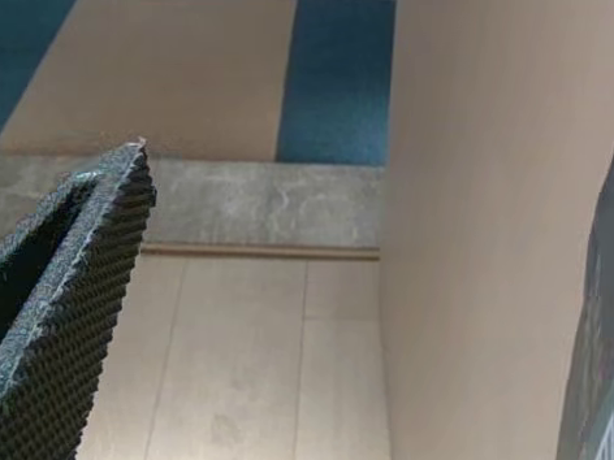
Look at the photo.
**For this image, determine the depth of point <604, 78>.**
0.29 metres.

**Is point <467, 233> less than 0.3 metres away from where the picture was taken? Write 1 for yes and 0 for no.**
0

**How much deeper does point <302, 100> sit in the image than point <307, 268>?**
0.36 metres.

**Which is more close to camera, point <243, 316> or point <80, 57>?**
Point <243, 316>.

